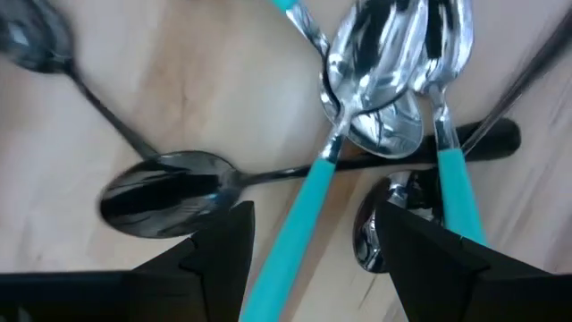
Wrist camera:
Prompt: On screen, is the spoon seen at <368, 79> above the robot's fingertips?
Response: yes

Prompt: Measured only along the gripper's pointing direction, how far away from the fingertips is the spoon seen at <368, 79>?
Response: about 4.2 centimetres

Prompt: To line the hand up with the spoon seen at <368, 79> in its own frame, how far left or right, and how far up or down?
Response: 2.6 centimetres to the right and 4.7 centimetres up

